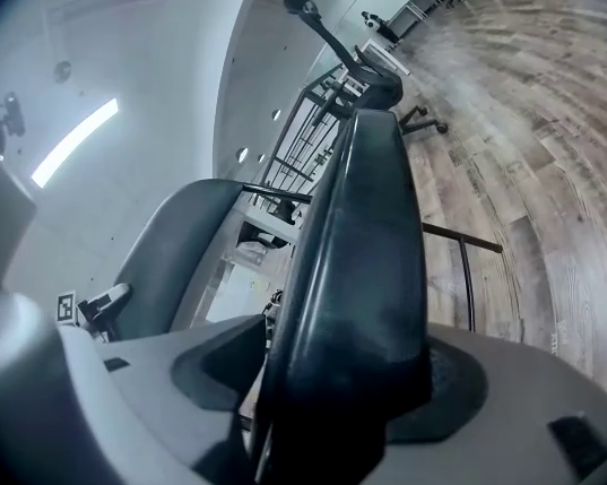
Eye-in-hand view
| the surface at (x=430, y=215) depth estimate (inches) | 25 |
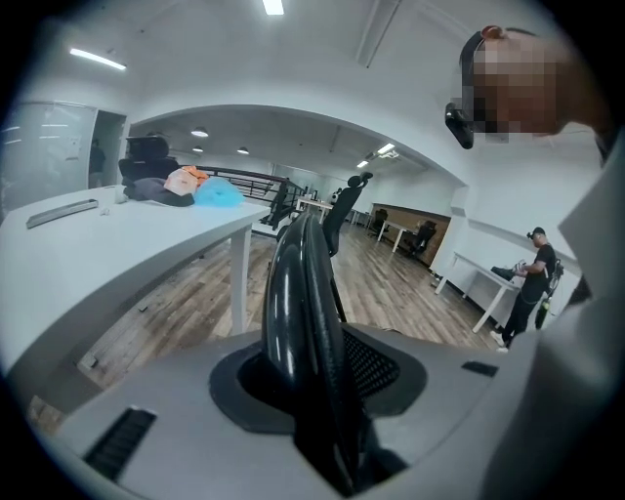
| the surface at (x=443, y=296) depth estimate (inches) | 78 |
